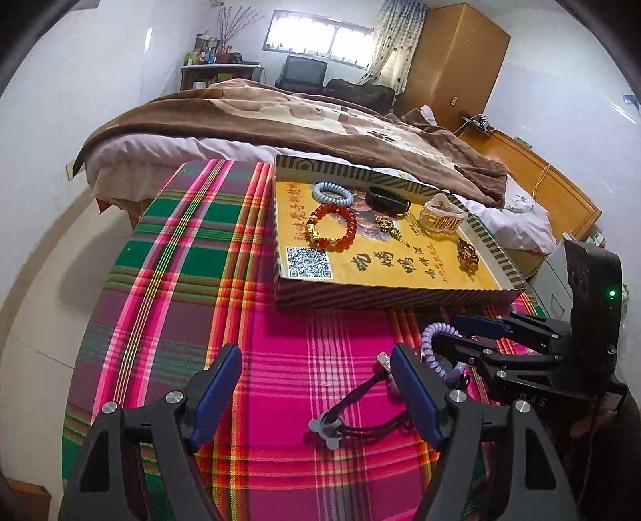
- I'm trying to tell which is farther from the camera, the plaid cloth seen at (281,360) or the surface at (320,247).
- The surface at (320,247).
- what is distance between the surface at (477,259) and the surface at (411,154)
No need to be exact. Say it as you would aloud.
- Seventy-five centimetres.
- Less than 30 centimetres from the camera: is that where the bed seen at (281,116) is? Yes or no?
- No.
- I wonder if the surface at (295,236) is further away from the camera than the surface at (411,154). Yes or no?
- No.
